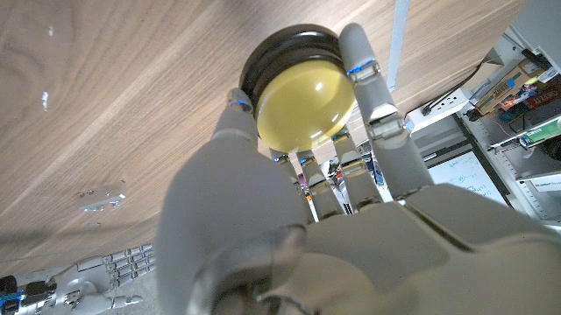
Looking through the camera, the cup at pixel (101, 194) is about 0.357 metres away.
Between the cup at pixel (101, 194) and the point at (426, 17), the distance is 0.593 metres.
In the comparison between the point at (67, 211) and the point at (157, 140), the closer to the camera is the point at (157, 140).
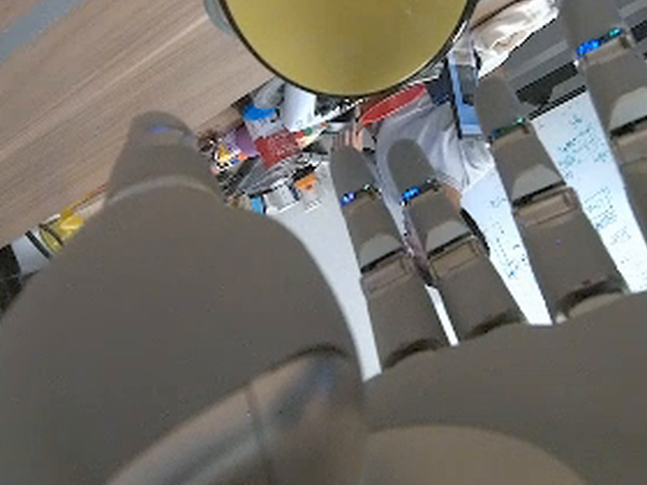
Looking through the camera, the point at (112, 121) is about 0.465 metres away.
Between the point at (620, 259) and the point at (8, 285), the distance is 1.848 metres.
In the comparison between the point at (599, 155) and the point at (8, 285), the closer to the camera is the point at (8, 285).
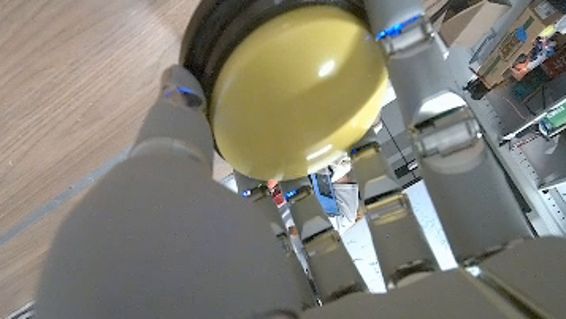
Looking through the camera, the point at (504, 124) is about 2.103 metres away.
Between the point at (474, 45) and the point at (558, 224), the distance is 0.986 metres.
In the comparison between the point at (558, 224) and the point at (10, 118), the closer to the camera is the point at (10, 118).
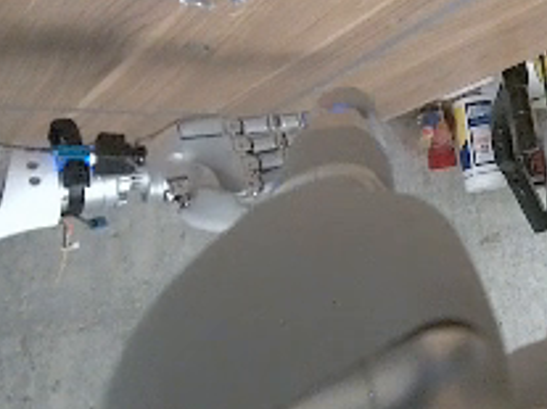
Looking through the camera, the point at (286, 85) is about 1.157 metres away.
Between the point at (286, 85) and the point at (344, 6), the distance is 0.406 metres.
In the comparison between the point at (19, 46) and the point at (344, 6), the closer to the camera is the point at (344, 6).
